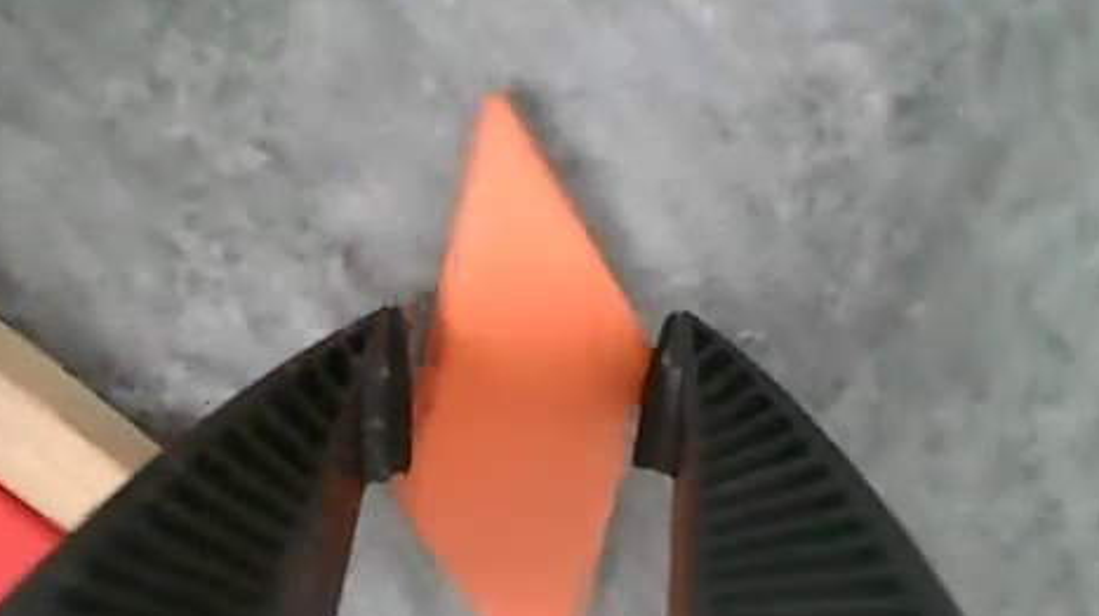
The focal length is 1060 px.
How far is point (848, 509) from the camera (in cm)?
9.5
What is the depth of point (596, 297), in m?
0.123
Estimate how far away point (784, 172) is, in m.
0.132
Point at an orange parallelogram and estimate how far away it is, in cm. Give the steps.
Location: (537, 353)
Edge pixels: (424, 379), (629, 419)
Apparent size = √((629 - 424)² + (419 - 379)²) = 209 px
Actual size ≈ 2.5 cm
Depth = focal length × actual size / apparent size = 1060 × 2.5 / 209 = 12.7 cm
